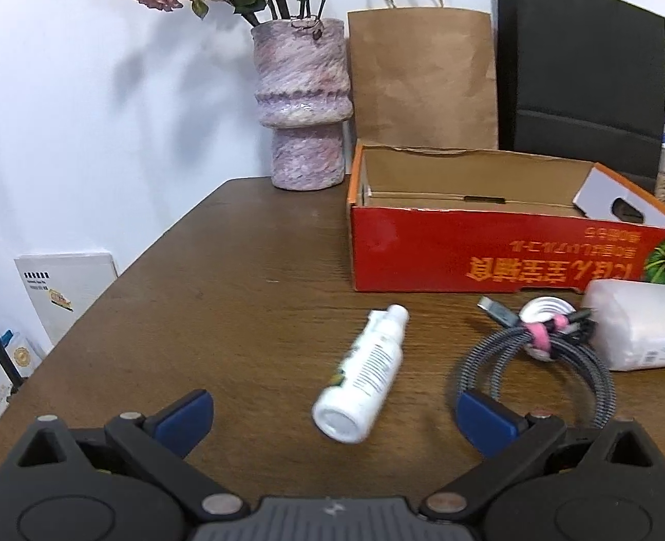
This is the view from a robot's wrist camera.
The camera is separated from the white spray bottle at (364, 366) by 18.8 cm.
Measured from the camera, the pink vase at (305, 104) is 45.9 cm away.
Relative to the camera, the brown paper bag at (423, 78) sits at a depth of 47.4 cm.
Between the black bag at (590, 73) and the translucent white box at (641, 330), the object deeper in the scene is the black bag.
A string stretched from the black bag at (590, 73) to the pink vase at (305, 104) would measure 39.2 cm.
